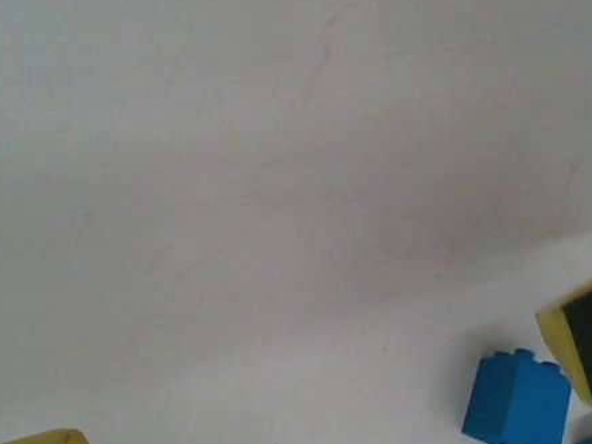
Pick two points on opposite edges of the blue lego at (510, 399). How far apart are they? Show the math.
Actual size ≈ 4.3 cm
Edge pixels: (472, 389), (566, 414)
Size in the image = √((566 − 472)² + (414 − 389)²) = 97 px
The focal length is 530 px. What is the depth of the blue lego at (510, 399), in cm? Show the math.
Depth = focal length × actual size ÷ size in the image = 530 × 4.3 ÷ 97 = 23.5 cm
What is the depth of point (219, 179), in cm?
23.9
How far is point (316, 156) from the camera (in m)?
0.260
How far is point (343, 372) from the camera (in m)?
0.238
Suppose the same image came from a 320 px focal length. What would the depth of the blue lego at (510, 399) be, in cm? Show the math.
Depth = focal length × actual size ÷ size in the image = 320 × 4.3 ÷ 97 = 14.2 cm
